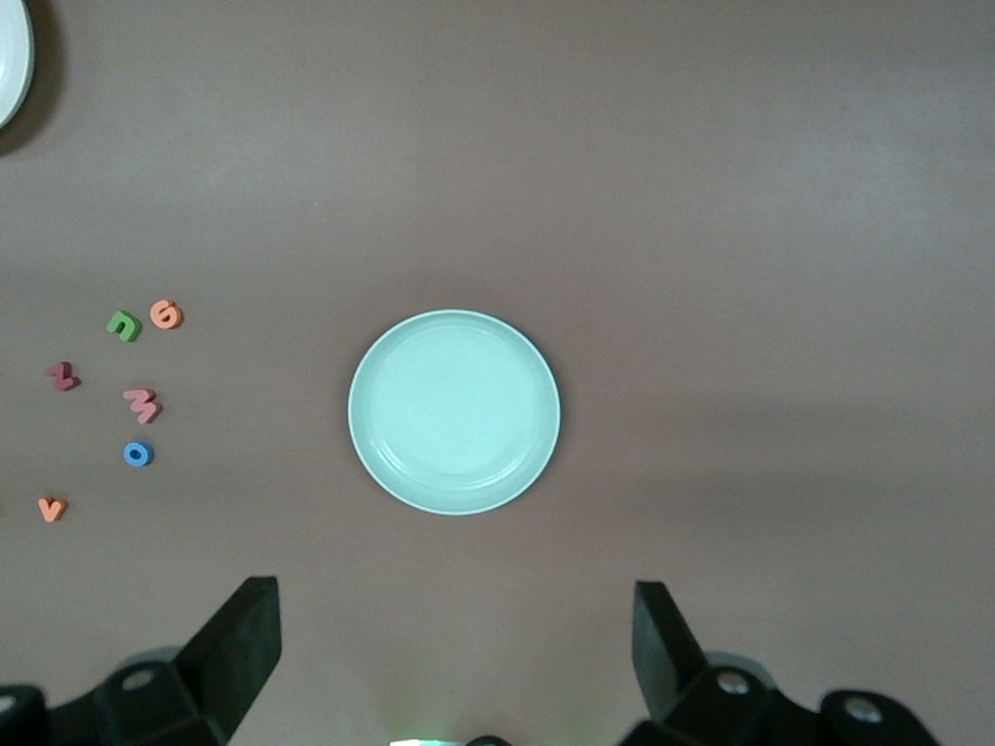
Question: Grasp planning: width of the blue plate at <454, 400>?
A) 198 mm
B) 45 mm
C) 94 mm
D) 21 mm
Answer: A) 198 mm

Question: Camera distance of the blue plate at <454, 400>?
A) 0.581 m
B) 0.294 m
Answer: A) 0.581 m

